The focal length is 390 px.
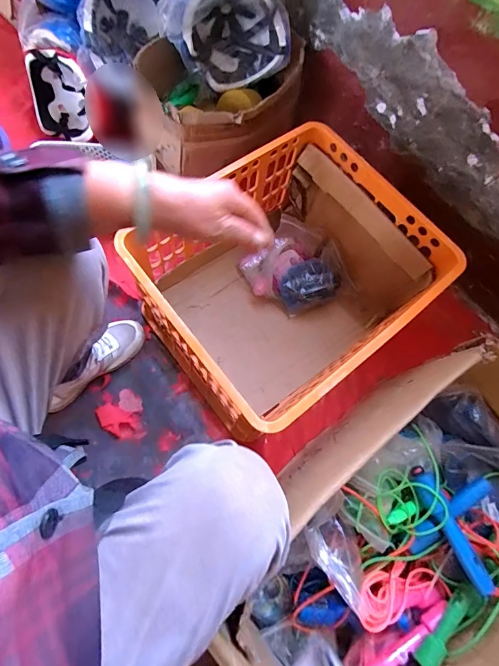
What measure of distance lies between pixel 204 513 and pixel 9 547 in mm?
147

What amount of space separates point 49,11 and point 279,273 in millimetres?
830

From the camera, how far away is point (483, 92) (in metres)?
0.649

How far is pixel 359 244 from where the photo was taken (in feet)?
3.063

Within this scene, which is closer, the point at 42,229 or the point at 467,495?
the point at 42,229

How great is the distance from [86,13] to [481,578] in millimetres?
1213

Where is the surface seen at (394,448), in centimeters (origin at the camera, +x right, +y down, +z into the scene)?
(22.8, 17.9, 63.9)

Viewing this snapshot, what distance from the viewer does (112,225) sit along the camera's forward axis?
32.6 centimetres

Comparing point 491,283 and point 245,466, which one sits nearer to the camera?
point 245,466

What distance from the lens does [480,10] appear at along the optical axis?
57.8cm

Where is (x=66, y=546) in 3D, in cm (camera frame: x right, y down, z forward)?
(-12.5, 14.4, 27.3)

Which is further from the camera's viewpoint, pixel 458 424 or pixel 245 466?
pixel 458 424

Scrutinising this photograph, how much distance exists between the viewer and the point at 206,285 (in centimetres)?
89.1

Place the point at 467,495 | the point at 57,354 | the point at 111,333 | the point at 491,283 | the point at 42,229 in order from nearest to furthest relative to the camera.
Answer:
the point at 42,229 → the point at 57,354 → the point at 467,495 → the point at 111,333 → the point at 491,283

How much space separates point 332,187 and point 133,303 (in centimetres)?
49.6

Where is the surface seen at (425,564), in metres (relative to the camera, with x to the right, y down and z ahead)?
(0.281, 0.369, 0.664)

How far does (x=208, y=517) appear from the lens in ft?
1.089

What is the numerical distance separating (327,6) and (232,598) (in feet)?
3.193

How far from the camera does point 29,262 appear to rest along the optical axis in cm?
38.6

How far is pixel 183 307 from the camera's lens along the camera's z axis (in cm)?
85.1

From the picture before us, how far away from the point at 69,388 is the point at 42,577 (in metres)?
0.542

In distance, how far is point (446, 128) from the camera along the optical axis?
0.740 m

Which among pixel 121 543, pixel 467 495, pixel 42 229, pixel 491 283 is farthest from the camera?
pixel 491 283
